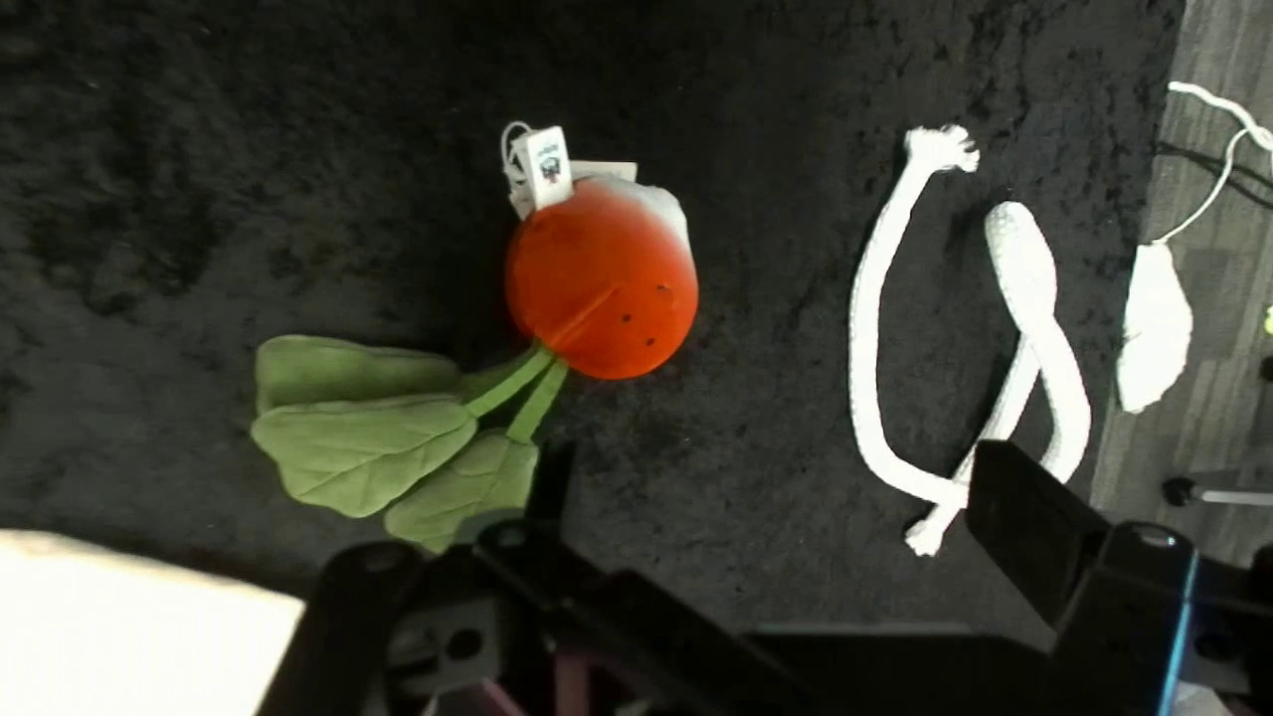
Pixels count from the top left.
[request] Would you mind estimating how wide the round red-orange plush fruit at [599, 279] is? [cm]
[reply] 7.2 centimetres
